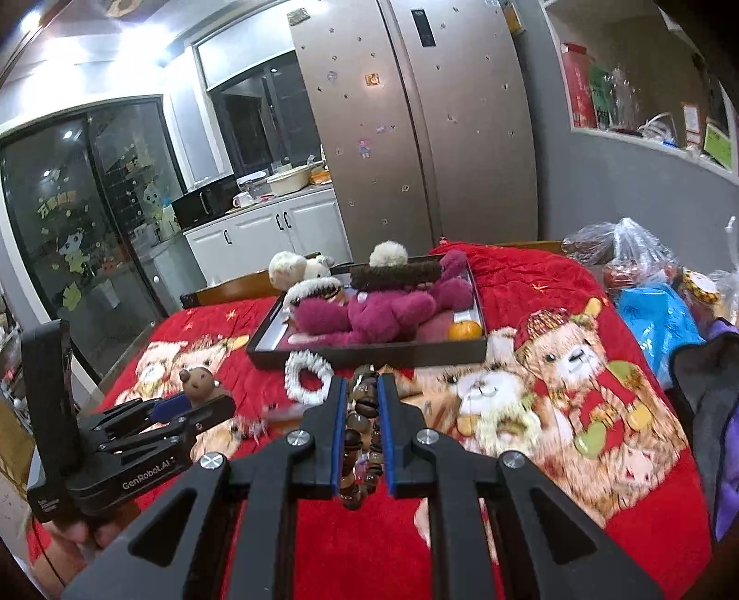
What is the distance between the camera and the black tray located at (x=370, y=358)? about 12.9 inches
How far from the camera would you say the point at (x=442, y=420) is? about 9.3 inches
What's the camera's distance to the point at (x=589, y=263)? about 17.6 inches
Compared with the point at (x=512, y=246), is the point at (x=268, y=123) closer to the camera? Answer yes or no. no
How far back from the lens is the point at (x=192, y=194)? about 64.6 inches
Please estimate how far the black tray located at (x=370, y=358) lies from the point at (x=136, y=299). about 78.3 inches
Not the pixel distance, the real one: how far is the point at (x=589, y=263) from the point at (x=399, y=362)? about 18.6 inches
